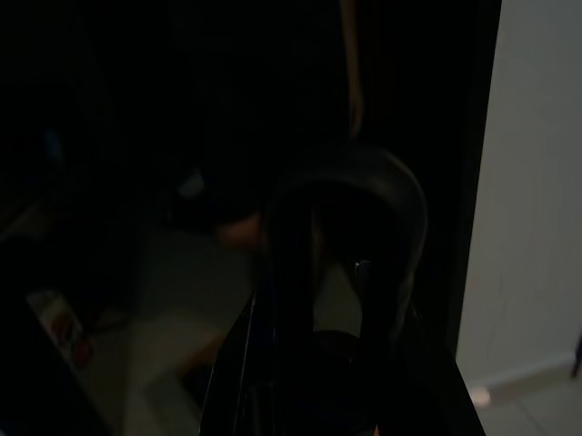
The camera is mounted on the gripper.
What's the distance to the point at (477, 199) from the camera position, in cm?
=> Around 60.0cm.
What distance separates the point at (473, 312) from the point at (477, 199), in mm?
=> Around 249mm.
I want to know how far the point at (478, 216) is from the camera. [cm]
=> Around 61.7cm.
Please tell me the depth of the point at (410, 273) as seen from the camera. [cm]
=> Around 6.4cm.
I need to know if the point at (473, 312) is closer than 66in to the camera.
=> Yes.
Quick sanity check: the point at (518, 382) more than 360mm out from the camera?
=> Yes.
